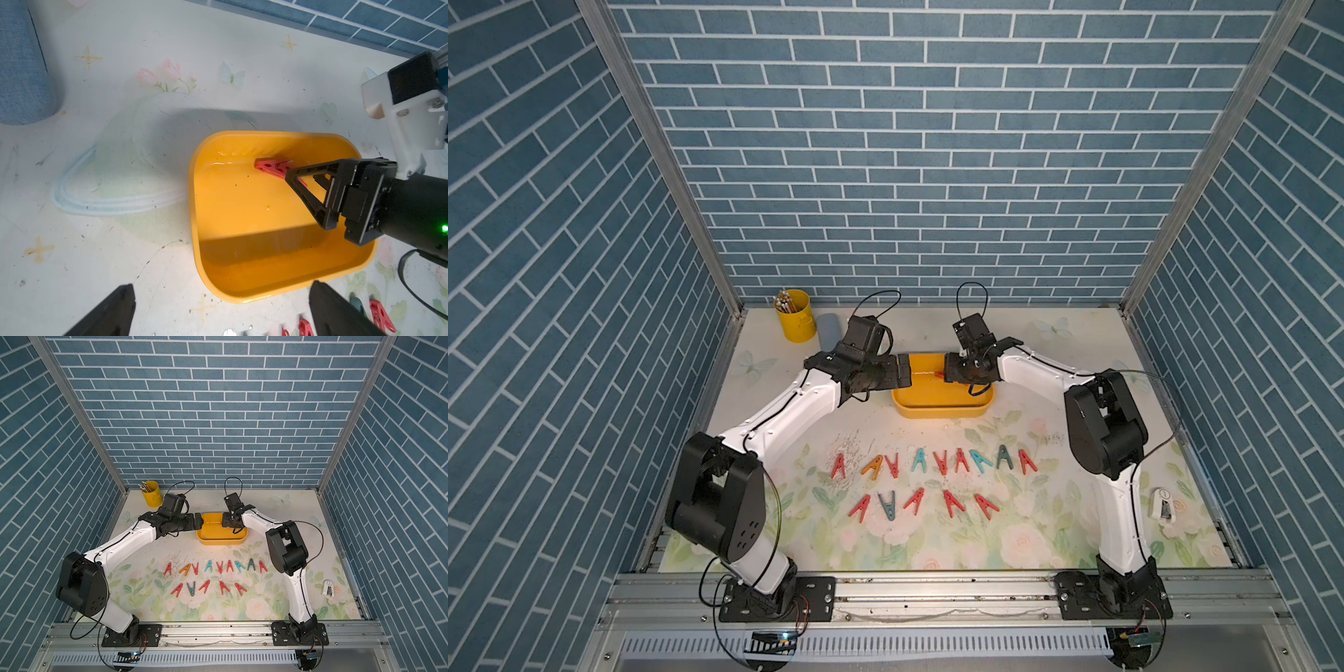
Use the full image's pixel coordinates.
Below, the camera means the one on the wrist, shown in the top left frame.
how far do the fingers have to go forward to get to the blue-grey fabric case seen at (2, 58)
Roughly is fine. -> 0.15 meters
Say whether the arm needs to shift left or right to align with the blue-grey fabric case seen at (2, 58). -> Left
